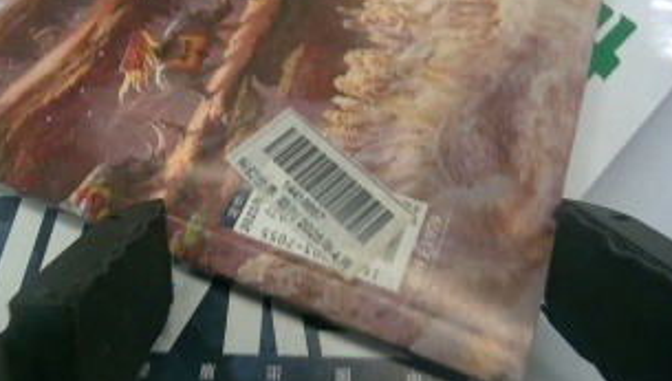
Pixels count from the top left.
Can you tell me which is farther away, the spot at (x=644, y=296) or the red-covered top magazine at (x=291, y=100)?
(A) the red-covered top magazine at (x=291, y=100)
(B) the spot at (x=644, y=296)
(A) the red-covered top magazine at (x=291, y=100)
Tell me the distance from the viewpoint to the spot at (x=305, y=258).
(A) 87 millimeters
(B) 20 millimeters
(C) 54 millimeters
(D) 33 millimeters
(A) 87 millimeters
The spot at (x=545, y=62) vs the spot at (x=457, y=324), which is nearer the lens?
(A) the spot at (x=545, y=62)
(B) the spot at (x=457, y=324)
(B) the spot at (x=457, y=324)
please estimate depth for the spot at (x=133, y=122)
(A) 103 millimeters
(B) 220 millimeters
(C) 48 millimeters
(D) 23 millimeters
(A) 103 millimeters
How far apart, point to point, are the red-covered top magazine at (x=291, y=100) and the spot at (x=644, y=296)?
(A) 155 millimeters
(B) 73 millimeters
(B) 73 millimeters
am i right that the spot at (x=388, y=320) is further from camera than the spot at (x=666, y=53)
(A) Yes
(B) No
(B) No
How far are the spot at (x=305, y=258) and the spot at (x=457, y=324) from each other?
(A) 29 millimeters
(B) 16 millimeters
(A) 29 millimeters
